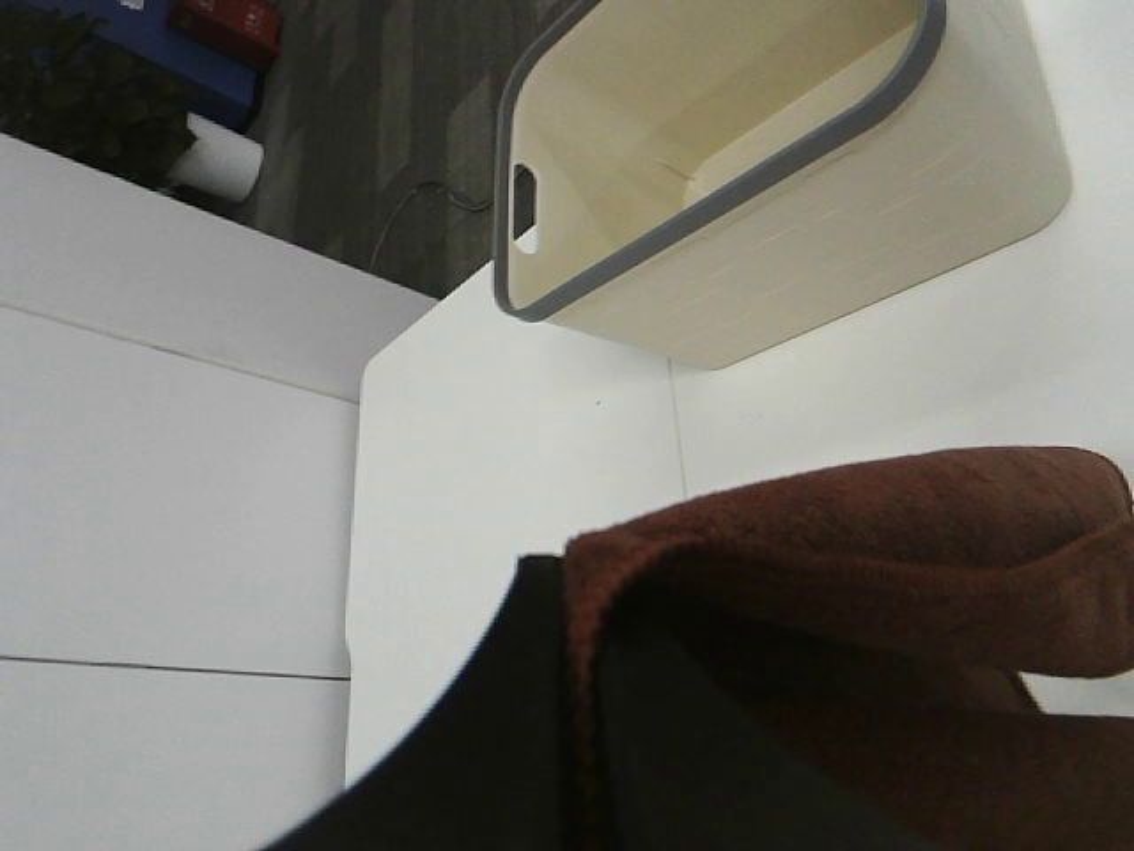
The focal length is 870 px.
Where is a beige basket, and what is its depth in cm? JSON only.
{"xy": [869, 149], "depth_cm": 47.6}
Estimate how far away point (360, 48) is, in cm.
372.1
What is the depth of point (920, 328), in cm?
60.9
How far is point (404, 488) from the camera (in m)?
1.108
